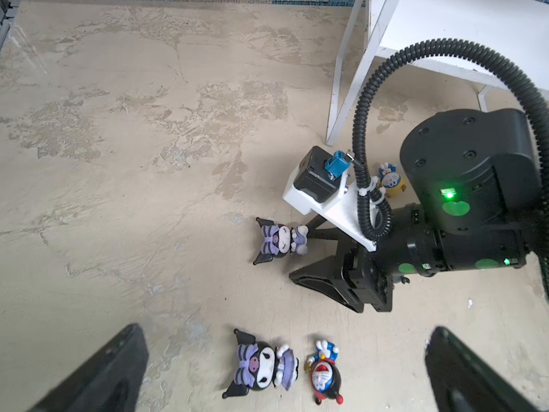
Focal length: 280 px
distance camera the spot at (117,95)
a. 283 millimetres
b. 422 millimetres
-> b
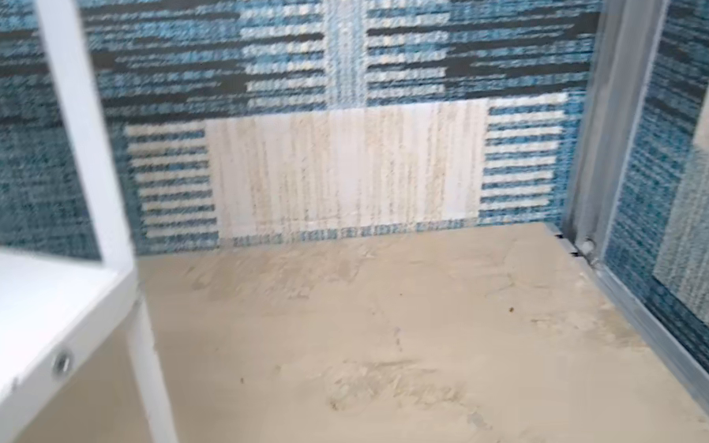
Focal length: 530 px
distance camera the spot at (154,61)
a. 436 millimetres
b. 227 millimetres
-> a
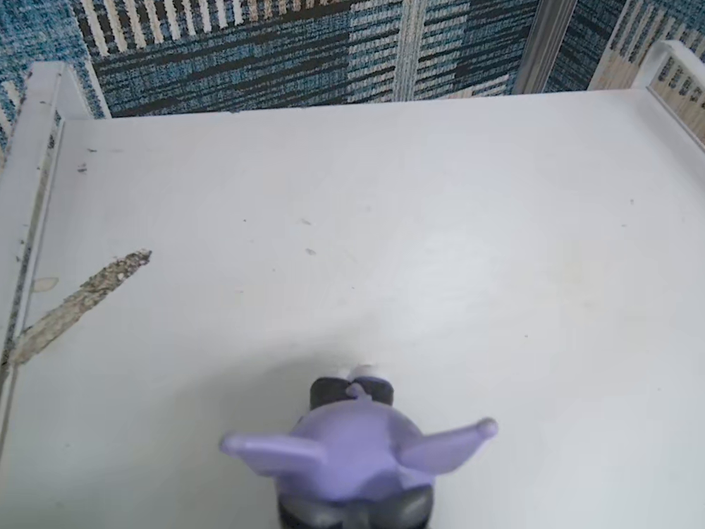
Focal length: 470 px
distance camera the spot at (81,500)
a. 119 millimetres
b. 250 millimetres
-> a
